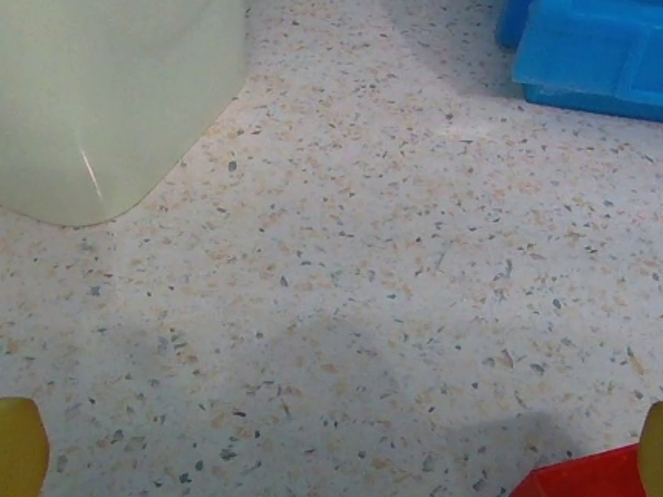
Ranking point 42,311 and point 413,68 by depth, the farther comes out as point 413,68.
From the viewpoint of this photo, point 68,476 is 158 millimetres away.
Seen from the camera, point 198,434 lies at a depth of 166 millimetres.
